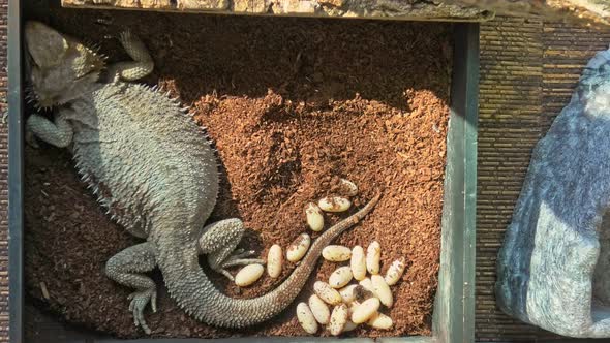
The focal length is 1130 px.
Give the 3D distance separating point (33, 164) and the bearded dragon at (149, 177).
roughly 0.100 m
Can you tell how far the bearded dragon is from the camera?
roughly 0.990 m
Can you measure point (116, 36) to point (94, 155)?
roughly 0.105 m
